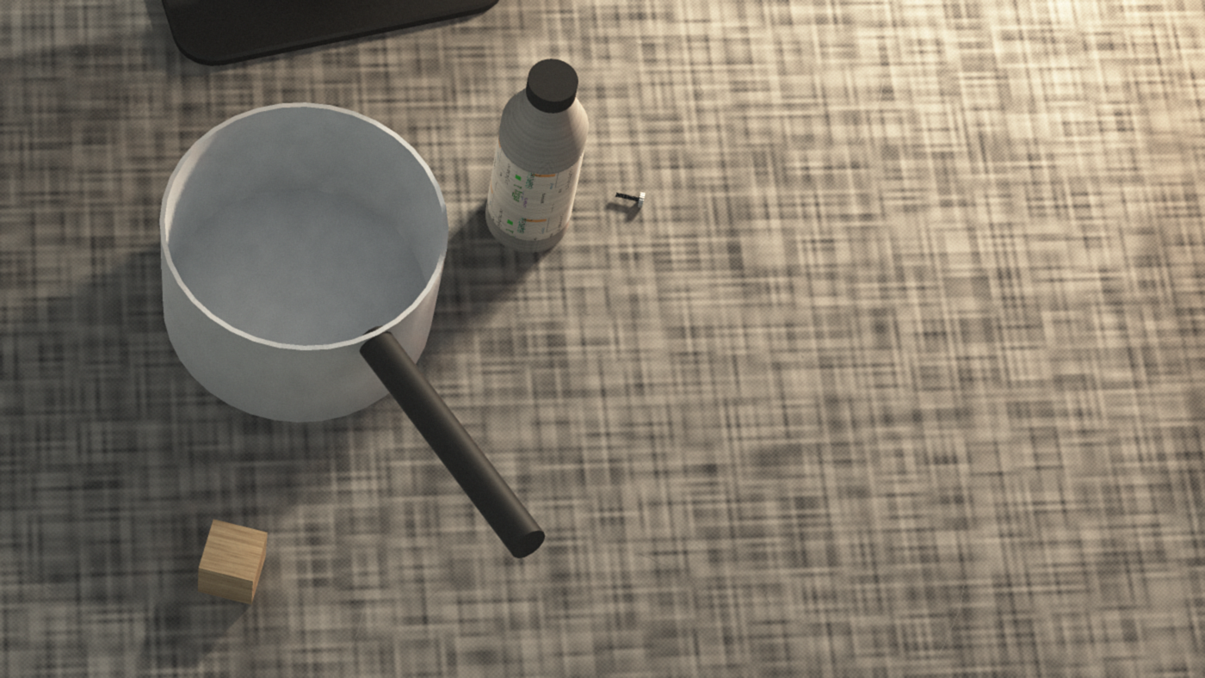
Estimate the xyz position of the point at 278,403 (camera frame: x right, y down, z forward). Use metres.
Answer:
(-0.193, 0.038, 2.120)

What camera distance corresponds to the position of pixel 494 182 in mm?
2179

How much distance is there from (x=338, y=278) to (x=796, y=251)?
29.0 cm

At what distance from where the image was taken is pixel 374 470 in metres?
2.132

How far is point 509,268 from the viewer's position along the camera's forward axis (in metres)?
2.211

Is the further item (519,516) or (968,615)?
(968,615)

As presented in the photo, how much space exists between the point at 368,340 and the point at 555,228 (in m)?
0.184

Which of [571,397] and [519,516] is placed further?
[571,397]

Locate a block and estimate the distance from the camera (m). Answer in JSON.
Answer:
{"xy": [231, 562], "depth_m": 2.056}

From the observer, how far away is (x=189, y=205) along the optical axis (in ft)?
7.082

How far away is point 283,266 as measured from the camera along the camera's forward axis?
2188mm

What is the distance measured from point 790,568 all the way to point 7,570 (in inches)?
18.24

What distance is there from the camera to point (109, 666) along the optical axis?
2051mm

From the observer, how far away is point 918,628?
2122mm

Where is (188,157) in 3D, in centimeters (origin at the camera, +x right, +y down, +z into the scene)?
(-24.5, -10.8, 211.2)

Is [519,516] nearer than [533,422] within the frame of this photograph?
Yes

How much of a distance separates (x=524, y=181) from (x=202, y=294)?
0.210 metres

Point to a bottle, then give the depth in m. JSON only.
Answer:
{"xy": [538, 160], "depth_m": 2.123}

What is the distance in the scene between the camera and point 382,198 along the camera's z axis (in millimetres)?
2196
